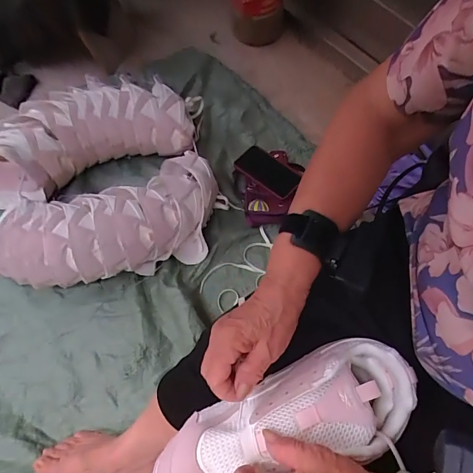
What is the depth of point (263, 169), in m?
0.852
